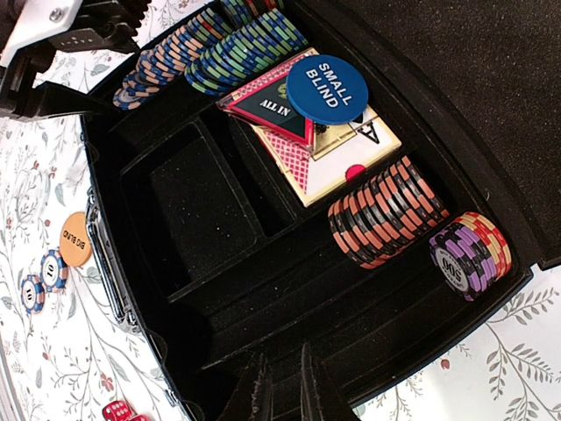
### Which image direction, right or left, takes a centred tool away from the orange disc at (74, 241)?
right

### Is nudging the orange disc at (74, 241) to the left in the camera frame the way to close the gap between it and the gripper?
no

